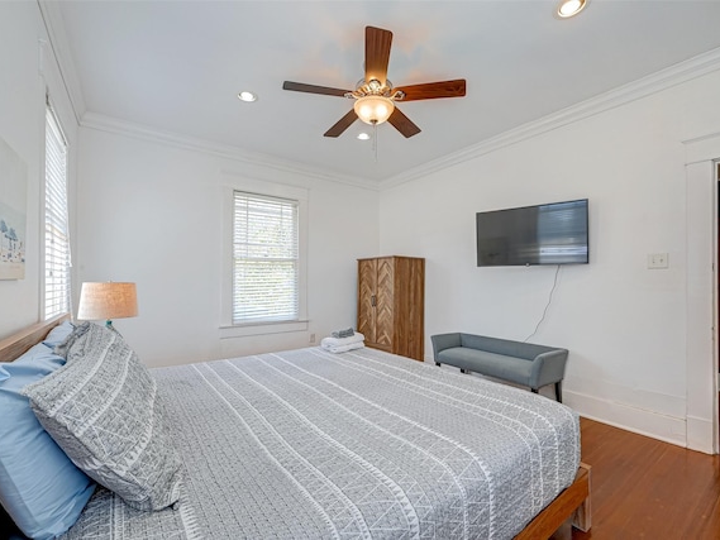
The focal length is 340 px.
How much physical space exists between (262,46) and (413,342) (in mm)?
3479

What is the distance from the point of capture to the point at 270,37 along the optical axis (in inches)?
86.0

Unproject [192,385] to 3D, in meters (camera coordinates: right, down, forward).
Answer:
(-0.97, 0.67, 1.99)

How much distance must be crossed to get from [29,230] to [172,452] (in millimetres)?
1468

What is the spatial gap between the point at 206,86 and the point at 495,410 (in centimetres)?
307

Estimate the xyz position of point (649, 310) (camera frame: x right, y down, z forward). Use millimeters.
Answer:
(2289, 320, 2582)

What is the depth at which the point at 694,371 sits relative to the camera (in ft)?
7.72

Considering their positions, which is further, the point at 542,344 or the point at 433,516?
the point at 542,344

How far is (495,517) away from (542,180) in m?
3.07

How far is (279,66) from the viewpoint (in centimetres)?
247

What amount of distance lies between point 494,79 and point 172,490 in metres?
3.08

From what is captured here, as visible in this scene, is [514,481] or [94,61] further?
[94,61]

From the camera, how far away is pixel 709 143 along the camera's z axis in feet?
7.57

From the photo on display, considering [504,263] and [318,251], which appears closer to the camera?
[504,263]

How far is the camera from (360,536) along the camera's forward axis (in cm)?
86

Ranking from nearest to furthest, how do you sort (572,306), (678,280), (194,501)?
1. (194,501)
2. (678,280)
3. (572,306)

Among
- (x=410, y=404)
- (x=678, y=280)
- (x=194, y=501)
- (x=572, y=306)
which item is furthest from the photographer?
(x=572, y=306)

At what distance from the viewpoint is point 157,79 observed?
2650 millimetres

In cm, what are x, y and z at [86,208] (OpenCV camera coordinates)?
(-256, -58, 324)

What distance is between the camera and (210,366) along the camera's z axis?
2.40m

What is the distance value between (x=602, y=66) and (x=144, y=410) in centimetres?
342

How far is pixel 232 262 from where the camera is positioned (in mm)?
3957

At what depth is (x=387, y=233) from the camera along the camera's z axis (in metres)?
5.13
